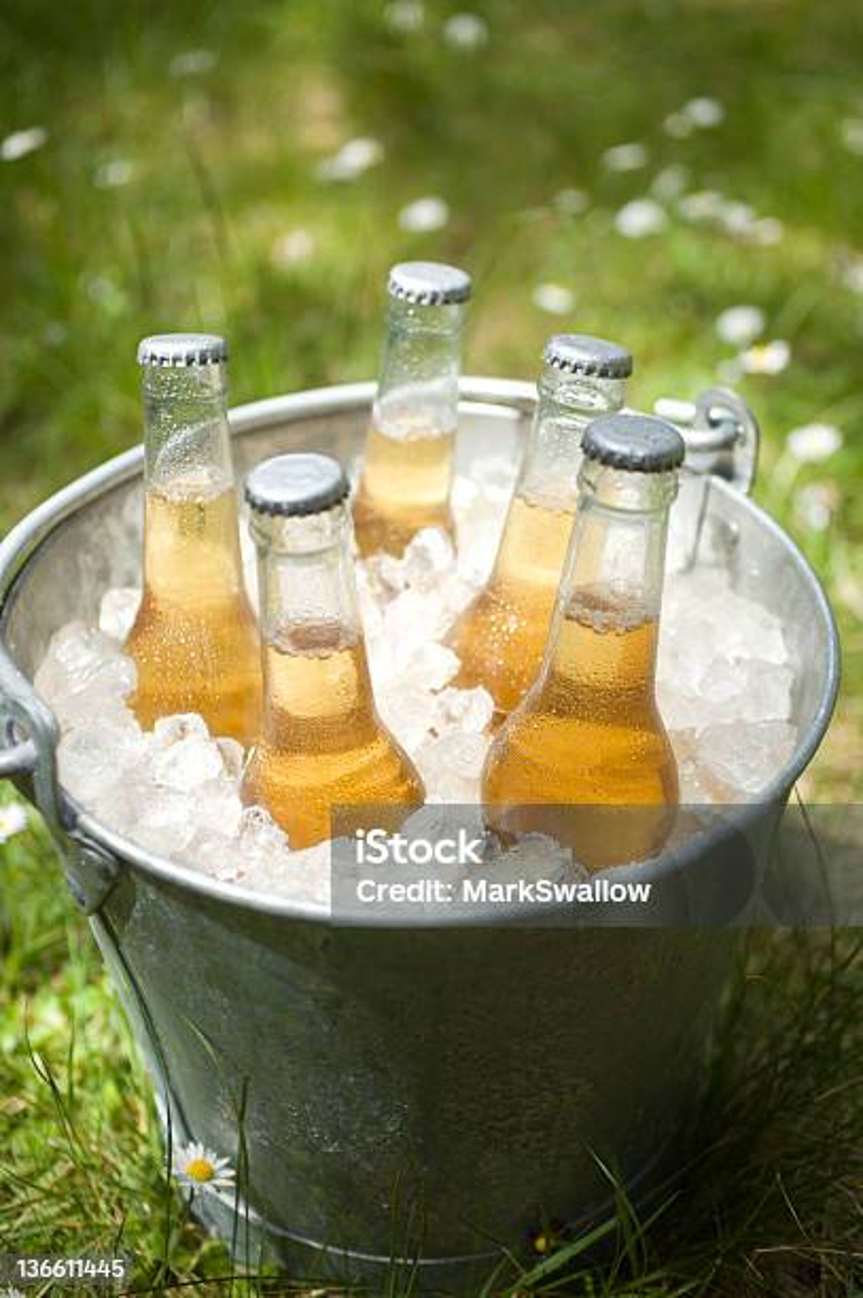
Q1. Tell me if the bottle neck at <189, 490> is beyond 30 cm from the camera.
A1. yes

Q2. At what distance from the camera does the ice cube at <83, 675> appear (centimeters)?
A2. 72.9 cm or so.

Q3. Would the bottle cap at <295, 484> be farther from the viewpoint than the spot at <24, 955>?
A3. no

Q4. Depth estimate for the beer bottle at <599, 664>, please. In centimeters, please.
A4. Approximately 65.1 cm.

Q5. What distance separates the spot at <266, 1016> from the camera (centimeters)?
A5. Roughly 66.7 cm.

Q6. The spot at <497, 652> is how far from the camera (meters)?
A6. I'd say 0.743 m.

